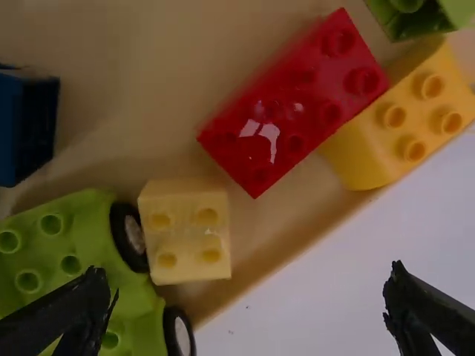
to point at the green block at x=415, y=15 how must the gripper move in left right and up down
Right: 6.1 cm, up: 8.1 cm
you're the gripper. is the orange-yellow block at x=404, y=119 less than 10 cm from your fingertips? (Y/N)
Y
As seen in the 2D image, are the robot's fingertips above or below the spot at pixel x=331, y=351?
Above
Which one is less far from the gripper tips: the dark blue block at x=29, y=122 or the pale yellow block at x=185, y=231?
The pale yellow block
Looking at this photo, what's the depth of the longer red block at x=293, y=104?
Roughly 9.9 cm
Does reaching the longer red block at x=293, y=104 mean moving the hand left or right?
Right
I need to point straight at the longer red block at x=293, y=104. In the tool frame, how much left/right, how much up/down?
Right: 1.7 cm, up: 5.3 cm
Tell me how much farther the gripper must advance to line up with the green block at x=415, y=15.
Roughly 4.9 cm
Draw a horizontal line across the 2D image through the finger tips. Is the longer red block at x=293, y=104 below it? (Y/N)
N
